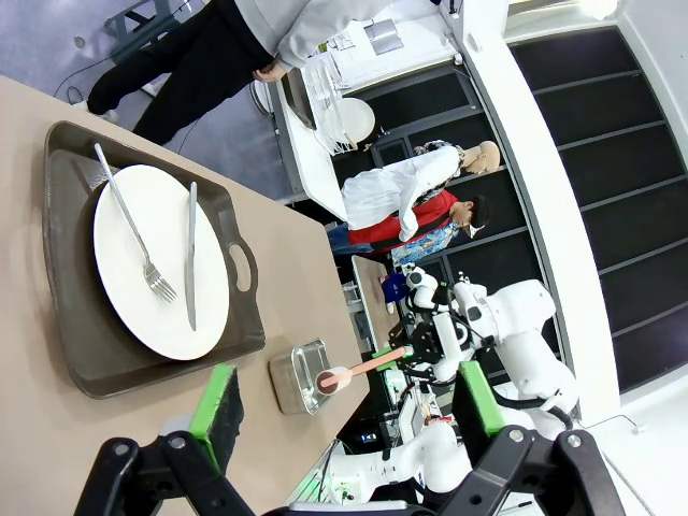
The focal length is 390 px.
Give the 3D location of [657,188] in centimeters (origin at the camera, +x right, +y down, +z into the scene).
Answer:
(386.0, -92.5, 363.3)

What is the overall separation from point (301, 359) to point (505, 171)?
4.557 m

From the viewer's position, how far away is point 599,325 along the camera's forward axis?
3.767 metres

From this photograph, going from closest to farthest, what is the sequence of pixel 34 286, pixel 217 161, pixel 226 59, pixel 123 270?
pixel 34 286 → pixel 123 270 → pixel 226 59 → pixel 217 161

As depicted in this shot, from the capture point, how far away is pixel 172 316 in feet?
1.454

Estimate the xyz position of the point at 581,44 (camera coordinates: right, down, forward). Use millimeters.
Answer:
(3209, -2959, 3986)

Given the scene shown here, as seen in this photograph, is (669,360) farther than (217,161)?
Yes

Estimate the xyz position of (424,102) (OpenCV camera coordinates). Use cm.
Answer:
(110.0, -219.4, 494.2)

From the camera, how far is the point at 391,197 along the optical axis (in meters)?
2.030

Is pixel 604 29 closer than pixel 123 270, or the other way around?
pixel 123 270

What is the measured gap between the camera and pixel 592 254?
388.4 cm

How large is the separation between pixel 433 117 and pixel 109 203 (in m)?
5.103

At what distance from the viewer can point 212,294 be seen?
0.538 metres

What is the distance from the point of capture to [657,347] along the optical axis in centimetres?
353.5

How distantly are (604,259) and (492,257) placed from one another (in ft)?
4.600

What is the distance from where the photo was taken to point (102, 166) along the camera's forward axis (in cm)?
36.9

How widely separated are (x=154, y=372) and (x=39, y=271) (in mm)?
171

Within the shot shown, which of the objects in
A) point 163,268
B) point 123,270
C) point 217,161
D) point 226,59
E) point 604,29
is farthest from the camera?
point 604,29

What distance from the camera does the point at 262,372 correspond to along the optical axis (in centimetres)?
64.2

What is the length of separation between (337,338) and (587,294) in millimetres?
3939

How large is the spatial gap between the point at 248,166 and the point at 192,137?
2.285ft

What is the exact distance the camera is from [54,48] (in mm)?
1204
